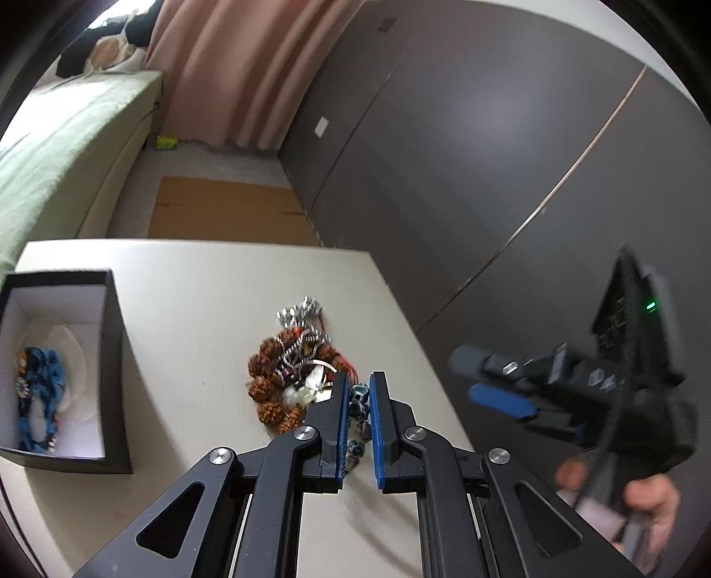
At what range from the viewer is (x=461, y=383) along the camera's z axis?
0.626 meters

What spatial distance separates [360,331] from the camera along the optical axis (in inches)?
10.81

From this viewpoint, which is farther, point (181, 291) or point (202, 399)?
point (181, 291)

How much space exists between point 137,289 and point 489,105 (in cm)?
78.2

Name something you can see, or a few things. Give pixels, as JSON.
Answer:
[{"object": "box", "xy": [113, 355]}, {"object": "beaded strand", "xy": [358, 416]}]

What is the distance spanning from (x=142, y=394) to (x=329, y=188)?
3.426ft

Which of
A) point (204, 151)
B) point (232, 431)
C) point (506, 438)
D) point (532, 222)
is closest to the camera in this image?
point (232, 431)

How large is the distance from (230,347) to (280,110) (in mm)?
1496

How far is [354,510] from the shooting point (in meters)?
0.158

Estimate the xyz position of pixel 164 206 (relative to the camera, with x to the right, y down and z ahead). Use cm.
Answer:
(-73.6, -38.9, 79.4)

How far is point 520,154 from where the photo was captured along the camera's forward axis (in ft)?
1.513

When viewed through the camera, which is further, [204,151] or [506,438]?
[204,151]

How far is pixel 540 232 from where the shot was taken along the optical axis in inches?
18.10

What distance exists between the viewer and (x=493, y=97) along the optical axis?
0.472 m

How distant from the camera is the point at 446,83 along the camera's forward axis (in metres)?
0.566

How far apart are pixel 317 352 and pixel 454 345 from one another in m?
0.509

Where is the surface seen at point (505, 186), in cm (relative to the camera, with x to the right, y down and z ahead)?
(33.2, -27.3, 50.5)

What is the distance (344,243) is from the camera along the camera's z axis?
97.0 centimetres
